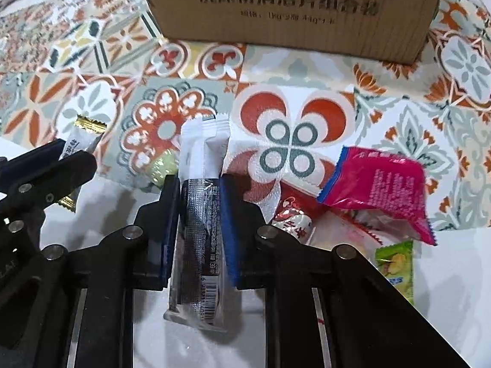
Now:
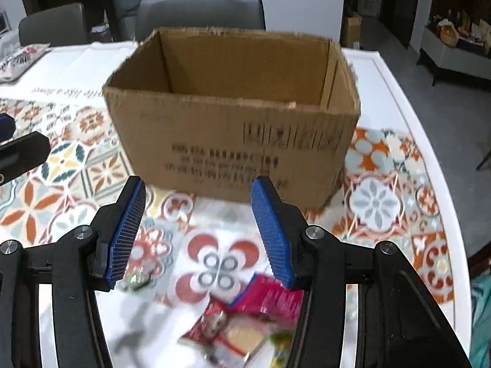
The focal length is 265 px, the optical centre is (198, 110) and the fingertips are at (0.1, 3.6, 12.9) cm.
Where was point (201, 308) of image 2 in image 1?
[269, 207]
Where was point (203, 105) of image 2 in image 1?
out of view
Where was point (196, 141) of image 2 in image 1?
out of view
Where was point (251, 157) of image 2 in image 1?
out of view
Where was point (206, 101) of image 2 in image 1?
out of view
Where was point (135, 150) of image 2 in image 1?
out of view
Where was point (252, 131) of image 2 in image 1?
out of view
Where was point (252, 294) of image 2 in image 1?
[349, 178]
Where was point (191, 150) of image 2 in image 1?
out of view
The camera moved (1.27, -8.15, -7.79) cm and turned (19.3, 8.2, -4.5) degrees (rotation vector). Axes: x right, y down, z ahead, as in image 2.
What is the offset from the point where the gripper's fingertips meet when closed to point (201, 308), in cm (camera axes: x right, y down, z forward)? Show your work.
Match in image 1: (269, 207)
Lens distortion: too large to triangulate
Depth ≈ 20.4 cm
Right of the camera ≈ 0.3 cm
Down from the camera ≈ 19.2 cm
From the fingertips = (right, down, depth) - fingertips = (0.3, 19.2, 20.4) - (0.1, 3.6, 12.9) = (0.2, 15.6, 7.5) cm
Between the fingers? no
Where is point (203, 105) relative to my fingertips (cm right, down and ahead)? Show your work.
Match in image 1: out of view, so can't triangulate
Depth ≈ 21.0 cm
Right of the camera = (x - centre x) · depth / focal length = (203 - 198) · 21.0 / 265 = 0.4 cm
Down from the camera = (y - centre y) · depth / focal length = (105 - 110) · 21.0 / 265 = -0.4 cm
From the fingertips = (right, down, depth) - fingertips = (0.4, -0.4, 21.0) - (0.1, 3.6, 12.9) = (0.3, -4.0, 8.1) cm
Between the fingers? no
